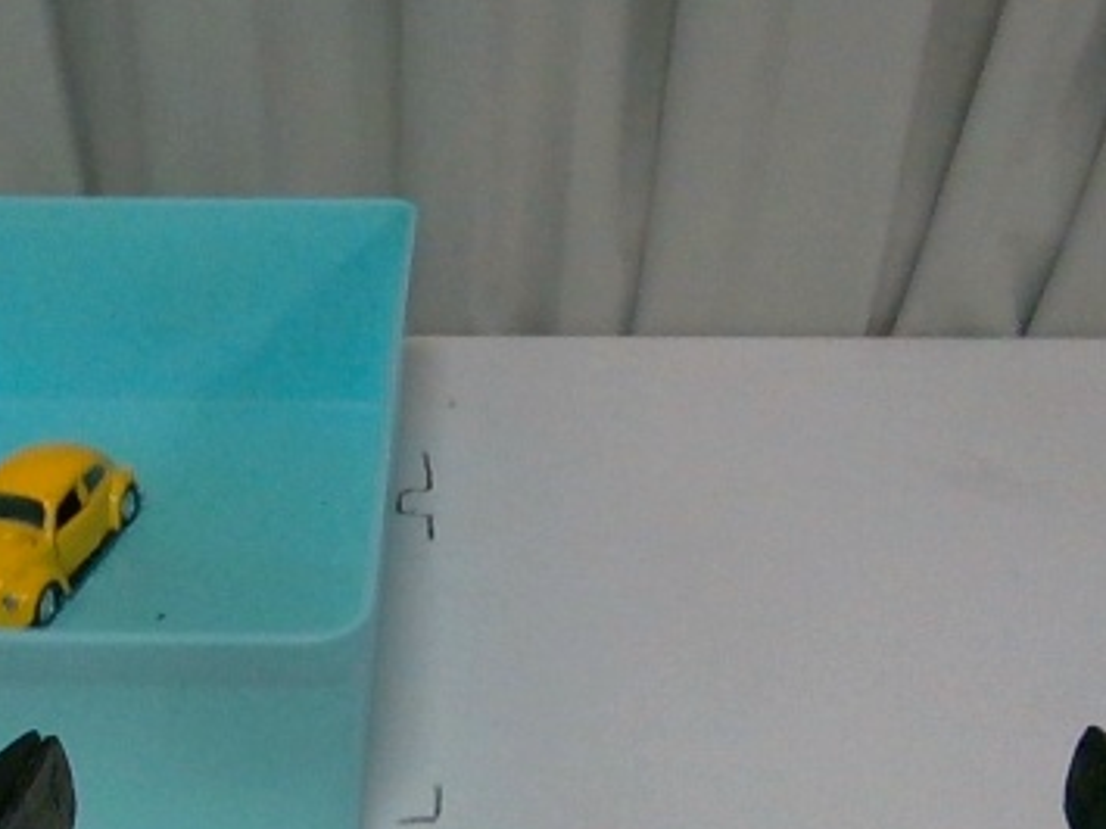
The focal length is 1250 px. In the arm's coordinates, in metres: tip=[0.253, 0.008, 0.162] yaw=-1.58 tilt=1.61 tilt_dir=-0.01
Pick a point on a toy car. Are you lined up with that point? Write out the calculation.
Toy car: at (29, 534)
Where the gripper would land if it went straight down: below the image
Gap right in the image ≈ -0.148 m
Gap up in the image ≈ 0.298 m
Image right, in the arm's axes = (cos(yaw), sin(yaw)) = (cos(-1.58), sin(-1.58)) = (-0.009, -1.000)
Image up, in the arm's axes = (-sin(yaw), cos(yaw)) = (1.000, -0.009)
Move = gap right * image right + gap up * image up = -0.148 * (-0.009, -1.000) + 0.298 * (1.000, -0.009) = (0.299, 0.145) m
Goal = tip + move = (0.253, 0.008) + (0.299, 0.145) = (0.552, 0.153) m
Length of the move = sqrt(0.299^2 + 0.145^2) = 0.332 m
Lined up (within 0.02 m)? 0.332 >= 0.02, so no
